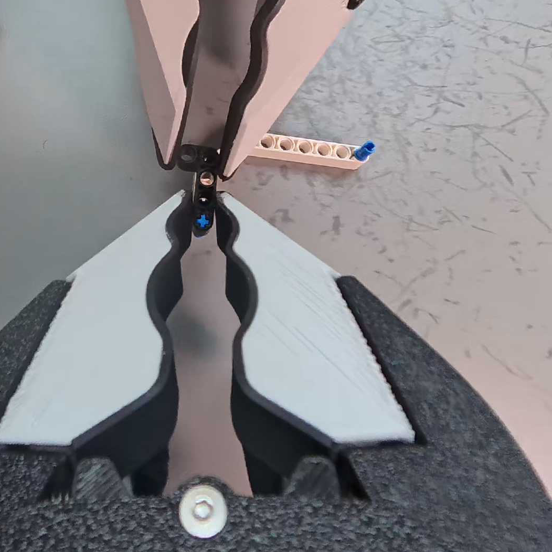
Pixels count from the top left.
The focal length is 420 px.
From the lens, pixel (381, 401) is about 75mm away.
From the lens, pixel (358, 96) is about 193mm away.
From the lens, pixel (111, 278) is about 91mm away.
